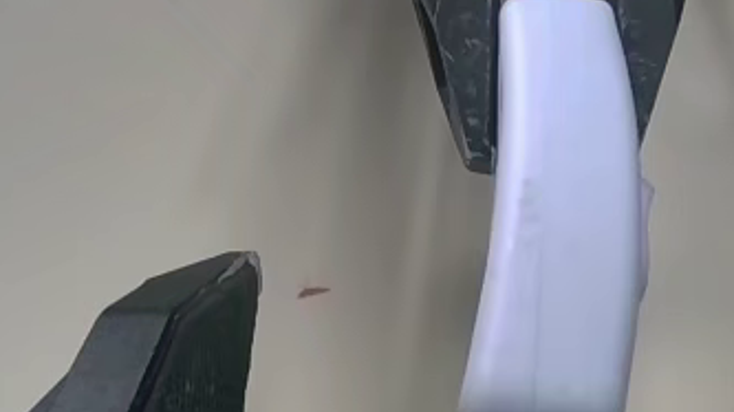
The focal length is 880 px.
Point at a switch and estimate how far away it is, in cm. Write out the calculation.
Location: (558, 254)
Edges: (491, 251), (644, 267)
Apparent size = √((644 - 491)² + (267 - 251)²) = 154 px
Physical size ≈ 1.5 cm
Distance from the camera = focal length · physical size / apparent size = 880 · 1.5 / 154 = 8.6 cm
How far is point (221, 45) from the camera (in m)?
0.26
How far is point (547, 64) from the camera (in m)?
0.10
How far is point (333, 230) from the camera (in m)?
0.21
